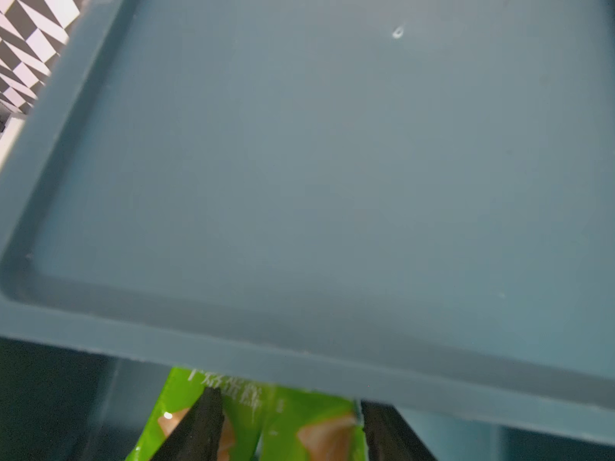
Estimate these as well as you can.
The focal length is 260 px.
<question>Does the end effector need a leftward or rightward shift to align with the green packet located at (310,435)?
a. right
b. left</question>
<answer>a</answer>
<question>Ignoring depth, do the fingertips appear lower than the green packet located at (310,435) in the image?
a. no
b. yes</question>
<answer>a</answer>
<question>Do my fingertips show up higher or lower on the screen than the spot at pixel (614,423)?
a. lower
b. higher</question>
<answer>b</answer>
